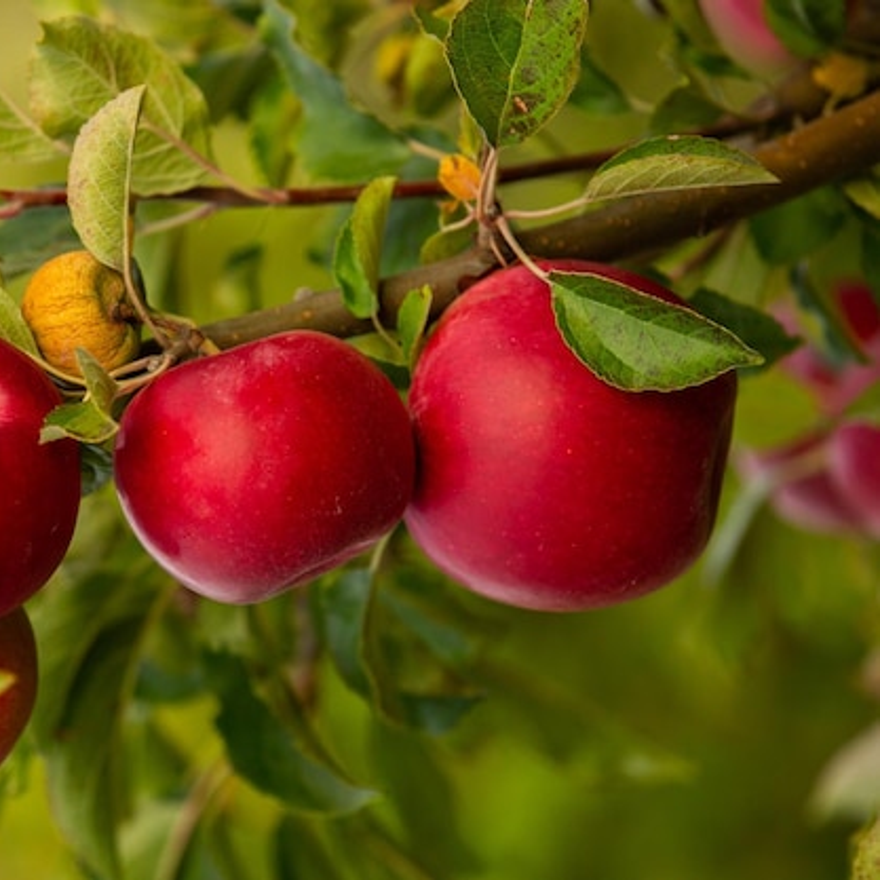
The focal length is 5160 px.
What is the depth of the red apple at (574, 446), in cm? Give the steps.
Edge pixels: (526, 267), (526, 609)
True size ≈ 7.1 cm
Size in the image = 609 − 267 = 342 px
Distance from the camera = focal length × true size ÷ size in the image = 5160 × 7.1 ÷ 342 = 107.1 cm
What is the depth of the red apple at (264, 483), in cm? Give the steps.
Edge pixels: (113, 466), (416, 466)
True size ≈ 6.3 cm
Size in the image = 416 − 113 = 303 px
Distance from the camera = focal length × true size ÷ size in the image = 5160 × 6.3 ÷ 303 = 107.3 cm
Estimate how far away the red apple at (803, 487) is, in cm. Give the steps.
Edge pixels: (740, 455), (864, 530)
True size ≈ 4.2 cm
Size in the image = √((864 − 740)² + (530 − 455)²) = 145 px
Distance from the camera = focal length × true size ÷ size in the image = 5160 × 4.2 ÷ 145 = 149.5 cm
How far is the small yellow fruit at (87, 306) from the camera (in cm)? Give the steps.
Edge pixels: (66, 252), (109, 372)
True size ≈ 2.7 cm
Size in the image = √((109 − 66)² + (372 − 252)²) = 127 px
Distance from the camera = focal length × true size ÷ size in the image = 5160 × 2.7 ÷ 127 = 109.7 cm
